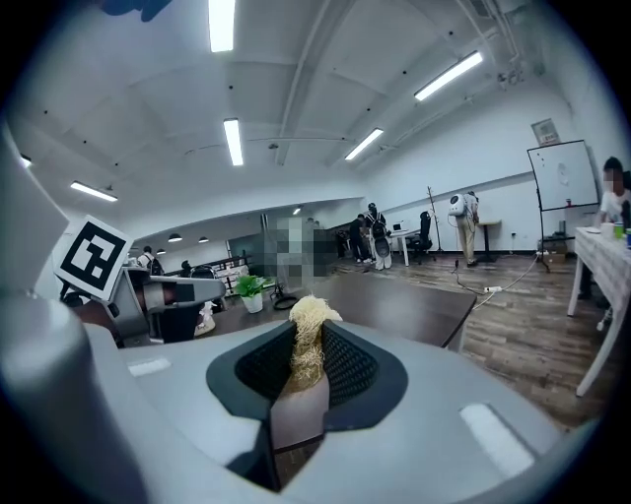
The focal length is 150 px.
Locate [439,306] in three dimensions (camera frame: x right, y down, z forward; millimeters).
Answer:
(415, 196, 385)

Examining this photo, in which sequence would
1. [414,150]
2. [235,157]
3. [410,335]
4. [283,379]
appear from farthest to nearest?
1. [414,150]
2. [235,157]
3. [410,335]
4. [283,379]

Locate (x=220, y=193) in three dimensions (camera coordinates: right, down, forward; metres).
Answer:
(-2.401, -1.404, 3.407)

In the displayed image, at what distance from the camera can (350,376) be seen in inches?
2.55

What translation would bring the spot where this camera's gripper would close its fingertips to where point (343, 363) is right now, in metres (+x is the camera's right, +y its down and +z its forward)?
(0.025, 0.015, -0.033)

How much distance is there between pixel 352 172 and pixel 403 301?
5.104 metres

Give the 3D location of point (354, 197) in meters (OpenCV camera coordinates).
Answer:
(1.384, -1.661, 4.723)

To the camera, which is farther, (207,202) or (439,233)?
(207,202)

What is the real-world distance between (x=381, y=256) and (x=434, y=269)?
3.749 feet

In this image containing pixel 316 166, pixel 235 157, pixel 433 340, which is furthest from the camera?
pixel 316 166

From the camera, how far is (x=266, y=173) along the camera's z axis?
3.790 metres

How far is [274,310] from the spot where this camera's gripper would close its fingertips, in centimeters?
65.7

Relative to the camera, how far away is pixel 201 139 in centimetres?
218.5

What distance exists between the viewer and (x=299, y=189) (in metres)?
4.156

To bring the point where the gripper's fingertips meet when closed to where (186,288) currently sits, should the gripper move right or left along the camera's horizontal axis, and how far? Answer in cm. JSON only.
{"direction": "left", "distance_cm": 13.0}

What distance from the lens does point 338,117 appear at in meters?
2.520

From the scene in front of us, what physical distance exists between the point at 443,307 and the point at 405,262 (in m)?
3.078

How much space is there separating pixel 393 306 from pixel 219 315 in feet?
2.836

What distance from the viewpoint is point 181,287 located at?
12.8 centimetres

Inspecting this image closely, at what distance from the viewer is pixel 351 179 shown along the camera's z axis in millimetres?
4675

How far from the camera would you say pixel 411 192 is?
130.23 inches

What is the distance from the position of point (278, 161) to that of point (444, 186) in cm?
413.0

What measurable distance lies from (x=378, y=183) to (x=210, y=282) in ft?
16.458

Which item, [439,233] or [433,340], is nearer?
[433,340]

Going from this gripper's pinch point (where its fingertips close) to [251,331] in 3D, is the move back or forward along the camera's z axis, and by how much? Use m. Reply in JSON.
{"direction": "back", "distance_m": 0.028}

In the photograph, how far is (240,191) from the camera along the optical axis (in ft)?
11.792

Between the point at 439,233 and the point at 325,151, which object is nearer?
the point at 439,233
